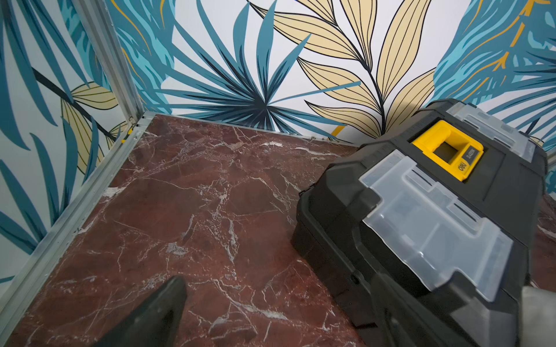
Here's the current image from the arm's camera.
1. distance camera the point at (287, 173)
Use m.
about 0.430 m
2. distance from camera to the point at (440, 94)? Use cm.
about 46.9 cm
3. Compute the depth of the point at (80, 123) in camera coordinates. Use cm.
about 35.6 cm
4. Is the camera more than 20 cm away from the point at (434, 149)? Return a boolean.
true
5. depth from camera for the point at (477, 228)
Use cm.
about 18.4 cm
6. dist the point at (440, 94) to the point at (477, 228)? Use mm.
about 417 mm
